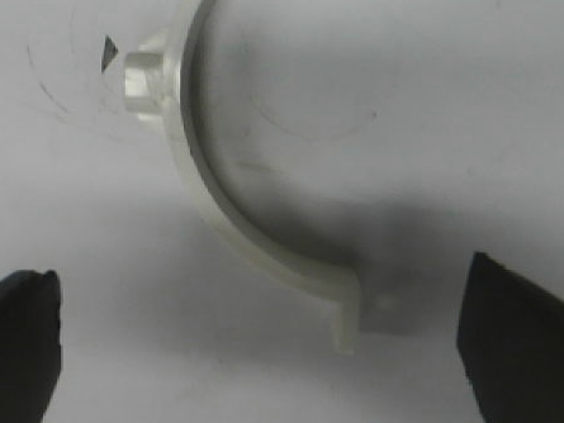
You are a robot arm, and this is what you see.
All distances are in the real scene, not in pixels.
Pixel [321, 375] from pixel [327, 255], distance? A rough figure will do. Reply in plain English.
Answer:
Close to 4 cm.
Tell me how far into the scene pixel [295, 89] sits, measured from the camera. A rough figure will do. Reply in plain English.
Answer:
I'd estimate 19 cm.
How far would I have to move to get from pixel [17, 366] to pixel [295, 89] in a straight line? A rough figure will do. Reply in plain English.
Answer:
I'd say 12 cm.
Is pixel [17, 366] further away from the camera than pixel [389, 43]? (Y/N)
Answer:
N
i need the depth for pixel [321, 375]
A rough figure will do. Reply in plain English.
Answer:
Depth: 21 cm.
